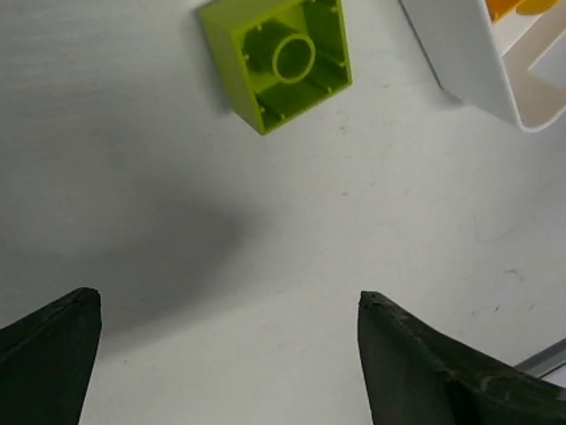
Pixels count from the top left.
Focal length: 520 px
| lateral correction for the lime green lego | right |
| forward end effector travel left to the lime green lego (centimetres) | 4 |
